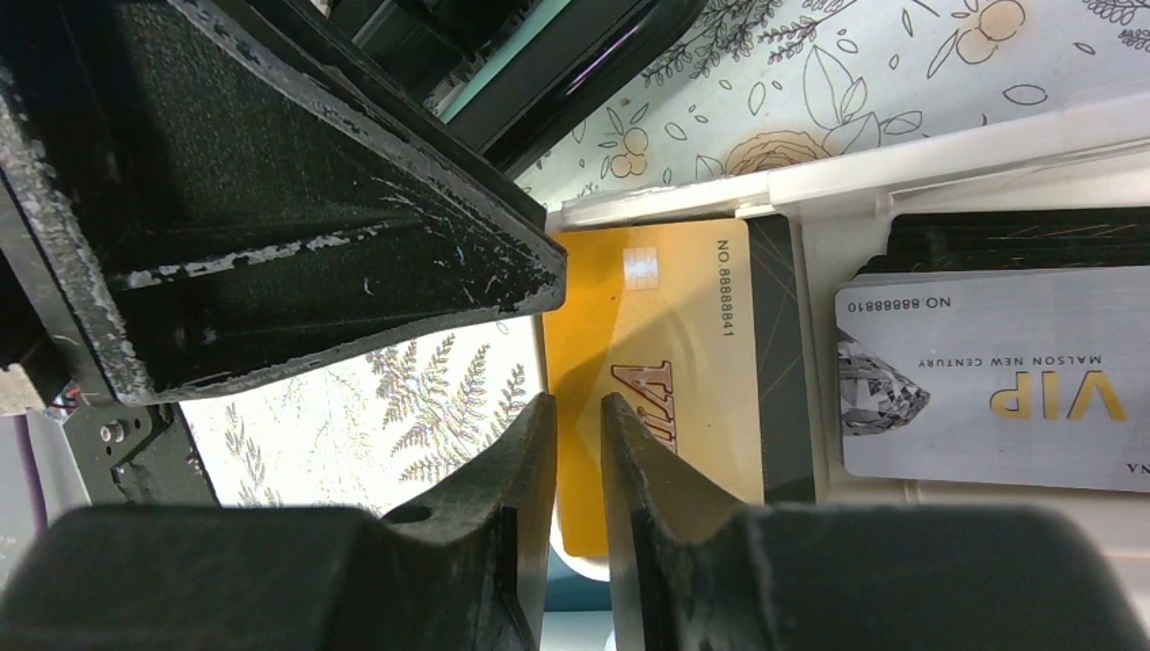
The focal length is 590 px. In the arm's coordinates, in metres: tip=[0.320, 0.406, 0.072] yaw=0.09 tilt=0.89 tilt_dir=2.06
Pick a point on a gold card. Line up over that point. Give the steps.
Gold card: at (648, 332)
Going straight down, the gripper lands at: (582, 402)
Gap right in the image: about 0.016 m
Gap up in the image: about 0.018 m
Image right, in the arm's axes = (cos(yaw), sin(yaw)) = (cos(0.09), sin(0.09)) = (0.996, 0.090)
Image up, in the arm's axes = (-sin(yaw), cos(yaw)) = (-0.090, 0.996)
Move = gap right * image right + gap up * image up = 0.016 * (0.996, 0.090) + 0.018 * (-0.090, 0.996) = (0.014, 0.019) m
Target = tip + move = (0.320, 0.406) + (0.014, 0.019) = (0.334, 0.425) m
Distance to move = sqrt(0.014^2 + 0.019^2) = 0.024 m
Lined up before moving (within 0.02 m)? 0.024 >= 0.02, so no
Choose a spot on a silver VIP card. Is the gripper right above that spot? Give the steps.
Silver VIP card: at (996, 362)
Going straight down, the gripper lands at: (582, 402)
Gap right in the image: about 0.096 m
Gap up in the image: about 0.009 m
Image right, in the arm's axes = (cos(yaw), sin(yaw)) = (cos(0.09), sin(0.09)) = (0.996, 0.090)
Image up, in the arm's axes = (-sin(yaw), cos(yaw)) = (-0.090, 0.996)
Move = gap right * image right + gap up * image up = 0.096 * (0.996, 0.090) + 0.009 * (-0.090, 0.996) = (0.095, 0.018) m
Target = tip + move = (0.320, 0.406) + (0.095, 0.018) = (0.415, 0.424) m
Distance to move = sqrt(0.095^2 + 0.018^2) = 0.097 m
Lined up (within 0.02 m)? 0.097 >= 0.02, so no
